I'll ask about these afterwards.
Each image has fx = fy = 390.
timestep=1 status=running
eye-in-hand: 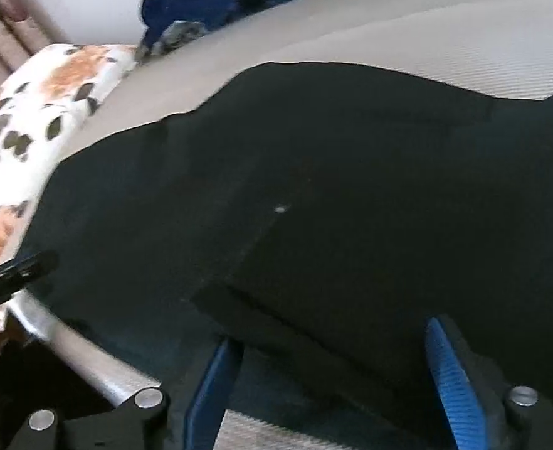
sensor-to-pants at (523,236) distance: 12.1 centimeters
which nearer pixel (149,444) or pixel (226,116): Pixel (149,444)
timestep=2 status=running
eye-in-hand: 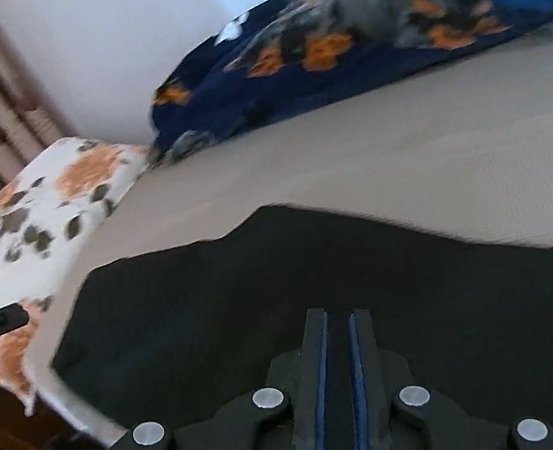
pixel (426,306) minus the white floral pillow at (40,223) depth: -51.1 centimeters
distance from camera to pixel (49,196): 77.7 centimeters
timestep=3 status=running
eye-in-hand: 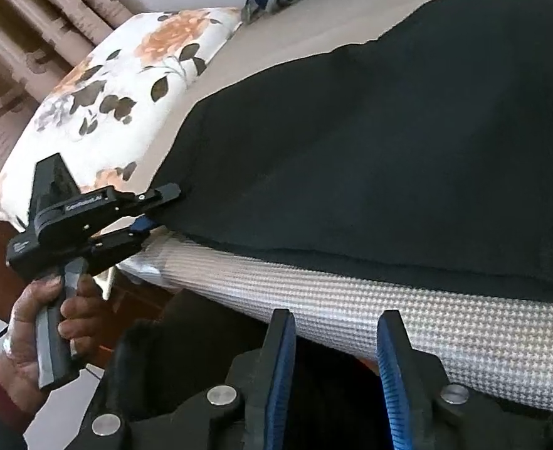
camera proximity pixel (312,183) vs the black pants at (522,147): The black pants at (522,147)
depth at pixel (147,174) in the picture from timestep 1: 29.9 centimeters
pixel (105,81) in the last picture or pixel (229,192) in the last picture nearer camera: Pixel (229,192) in the last picture
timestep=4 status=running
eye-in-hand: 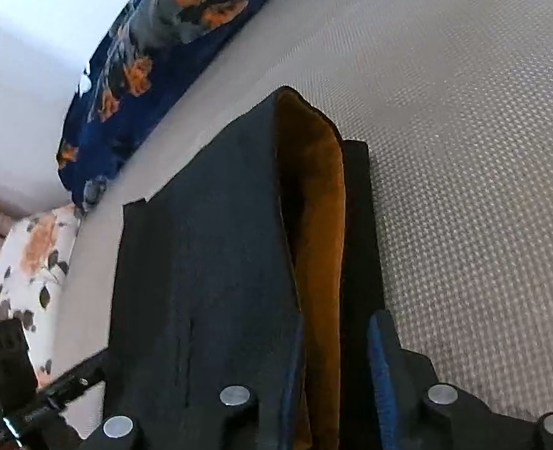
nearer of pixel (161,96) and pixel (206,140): Pixel (206,140)
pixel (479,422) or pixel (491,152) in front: Pixel (479,422)
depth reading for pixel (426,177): 16.8 centimeters
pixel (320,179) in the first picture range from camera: 18.7 centimeters
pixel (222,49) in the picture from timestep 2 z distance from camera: 66.6 centimeters
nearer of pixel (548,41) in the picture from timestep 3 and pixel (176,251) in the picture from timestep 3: Pixel (548,41) in the picture from timestep 3
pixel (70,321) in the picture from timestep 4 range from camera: 64.9 centimeters
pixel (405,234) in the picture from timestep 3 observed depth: 17.9 centimeters
